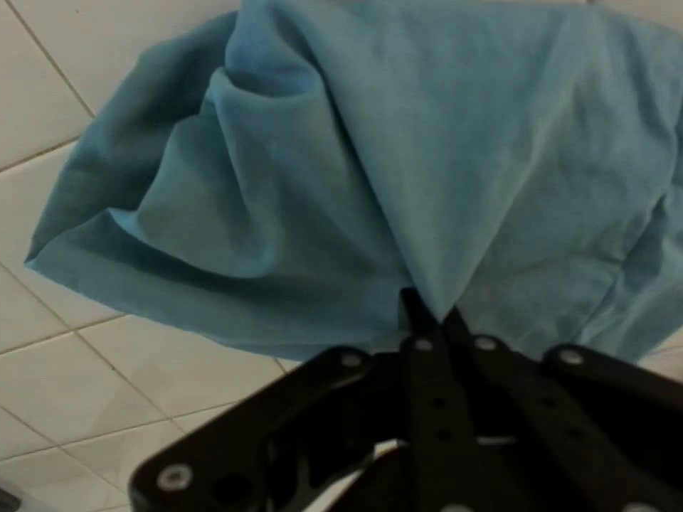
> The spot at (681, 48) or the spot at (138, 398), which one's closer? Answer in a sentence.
The spot at (138, 398) and the spot at (681, 48) differ in depth, and the closer of them is the spot at (681, 48).
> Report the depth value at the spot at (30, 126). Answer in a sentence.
The distance between the lens and the spot at (30, 126) is 25.0 centimeters.
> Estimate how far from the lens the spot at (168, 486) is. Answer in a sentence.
The estimated depth of the spot at (168, 486) from the camera is 8.3 centimeters.
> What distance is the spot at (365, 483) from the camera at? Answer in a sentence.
From where the picture was taken, the spot at (365, 483) is about 8.7 centimeters away.
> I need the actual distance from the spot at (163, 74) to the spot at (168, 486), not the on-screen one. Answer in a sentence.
The distance of the spot at (163, 74) from the spot at (168, 486) is about 16.0 centimeters.
